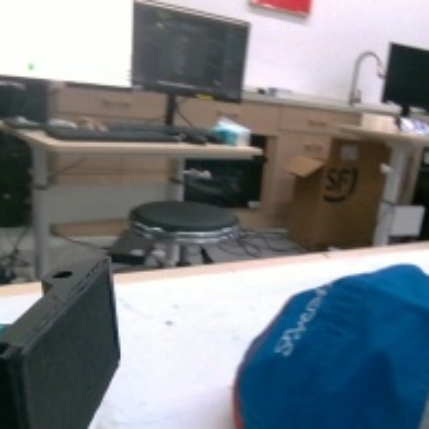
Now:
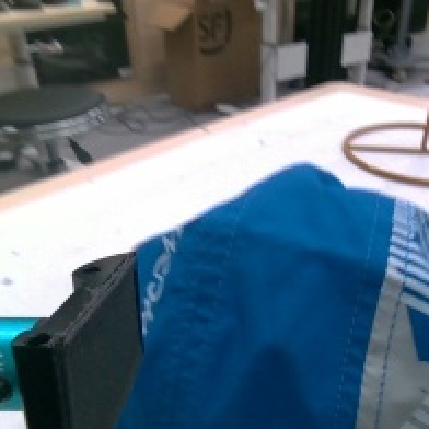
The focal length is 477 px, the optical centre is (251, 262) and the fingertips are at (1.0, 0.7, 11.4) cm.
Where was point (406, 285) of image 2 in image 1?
out of view
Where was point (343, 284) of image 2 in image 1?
[428, 327]
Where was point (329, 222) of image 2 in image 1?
[426, 293]
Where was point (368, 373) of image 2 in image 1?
out of view
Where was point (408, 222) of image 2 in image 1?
out of view
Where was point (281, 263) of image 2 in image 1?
[392, 308]
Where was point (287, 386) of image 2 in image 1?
[385, 378]
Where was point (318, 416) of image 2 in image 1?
[402, 399]
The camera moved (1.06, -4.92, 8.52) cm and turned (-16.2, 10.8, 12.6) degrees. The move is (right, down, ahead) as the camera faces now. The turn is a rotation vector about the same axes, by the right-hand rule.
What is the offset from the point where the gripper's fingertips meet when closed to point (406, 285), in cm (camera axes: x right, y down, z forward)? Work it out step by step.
Match in image 1: out of view, so can't triangulate
Estimated depth ≈ 12.1 cm
Right of the camera = (x - centre x) · depth / focal length = (406 - 251) · 12.1 / 477 = 3.9 cm
Down from the camera = (y - centre y) · depth / focal length = (285 - 262) · 12.1 / 477 = 0.6 cm
From the fingertips = (right, down, depth) - fingertips = (3.9, 0.6, 12.1) - (1.0, 0.7, 11.4) = (2.9, -0.1, 0.7) cm
Is that point where the fingertips would close? maybe
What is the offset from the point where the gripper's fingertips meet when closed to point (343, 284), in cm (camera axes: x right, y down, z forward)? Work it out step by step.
Match in image 1: (428, 327)
Lens distortion: small
With the camera's turn undone = (428, 327) rotated by (16.2, -10.8, -12.6) degrees = (328, 163)
Shift in y = 163 - 284 = -121 px
Pixels from centre = 163 - 262 = -99 px
Depth = (focal length · move down - pixels from centre · move ahead) / shift = (477 · (-4.92) - (-99) · 8.52) / (-121) = (-2346.84 - (-843.48)) / (-121) = -1503.36 / (-121) = 12.4 cm
Right of the camera = (x - centre x) · depth / focal length = (343 - 251) · 12.4 / 477 = 2.4 cm
Down from the camera = (y - centre y) · depth / focal length = (284 - 262) · 12.4 / 477 = 0.6 cm
From the fingertips = (right, down, depth) - fingertips = (2.4, 0.6, 12.4) - (1.0, 0.7, 11.4) = (1.4, -0.1, 1.0) cm
Is that point where the fingertips would close? maybe
